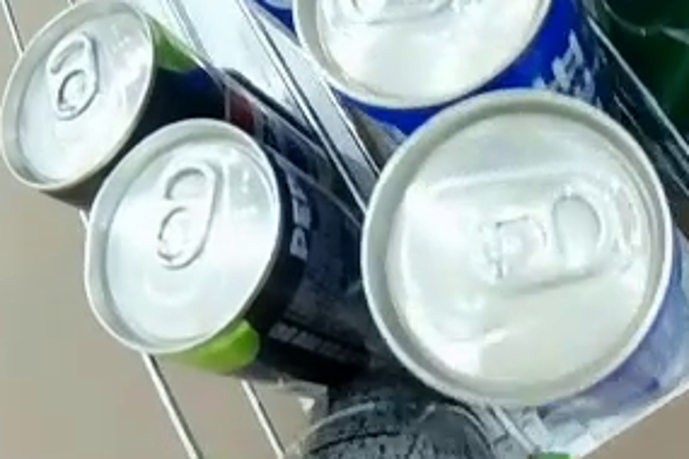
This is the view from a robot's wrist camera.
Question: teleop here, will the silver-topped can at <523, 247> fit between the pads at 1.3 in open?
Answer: no

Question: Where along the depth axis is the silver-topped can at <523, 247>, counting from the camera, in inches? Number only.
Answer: 5.5

